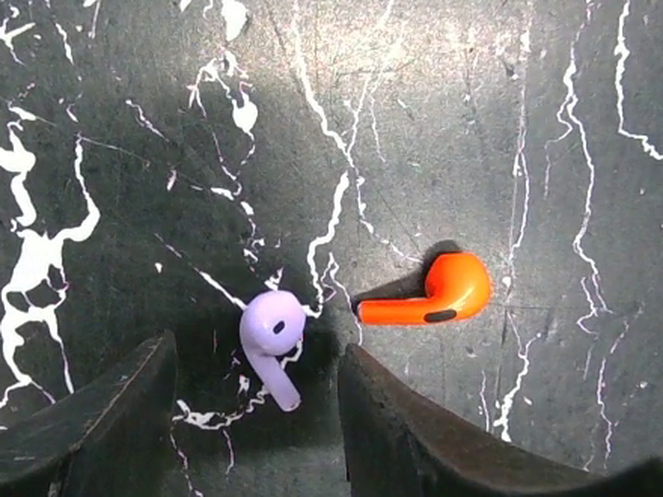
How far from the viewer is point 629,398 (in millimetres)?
174

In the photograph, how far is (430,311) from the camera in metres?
0.149

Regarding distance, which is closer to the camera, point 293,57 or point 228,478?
point 293,57

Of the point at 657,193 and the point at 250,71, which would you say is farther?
the point at 657,193

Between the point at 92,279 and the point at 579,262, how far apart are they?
126 millimetres

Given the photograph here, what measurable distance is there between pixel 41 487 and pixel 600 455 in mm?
166

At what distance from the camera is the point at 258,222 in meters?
0.147

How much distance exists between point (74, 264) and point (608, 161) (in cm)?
13.7

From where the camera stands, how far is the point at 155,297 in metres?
0.147

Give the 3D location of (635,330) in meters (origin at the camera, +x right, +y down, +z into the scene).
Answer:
(0.082, 0.023, 0.170)

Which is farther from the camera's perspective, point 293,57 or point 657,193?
point 657,193

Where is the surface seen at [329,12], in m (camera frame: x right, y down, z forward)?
(-0.001, -0.054, 0.140)

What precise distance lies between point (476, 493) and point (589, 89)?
0.415 ft

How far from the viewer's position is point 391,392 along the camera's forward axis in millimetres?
104

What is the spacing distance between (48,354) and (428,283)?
100 millimetres

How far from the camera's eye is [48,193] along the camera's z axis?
138 mm

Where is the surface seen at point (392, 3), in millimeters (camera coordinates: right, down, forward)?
(14, -57, 142)

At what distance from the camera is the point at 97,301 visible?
0.145 meters

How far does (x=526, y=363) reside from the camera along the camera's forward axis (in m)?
0.167

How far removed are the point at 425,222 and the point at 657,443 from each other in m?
0.098

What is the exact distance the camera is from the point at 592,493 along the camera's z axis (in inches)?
1.65
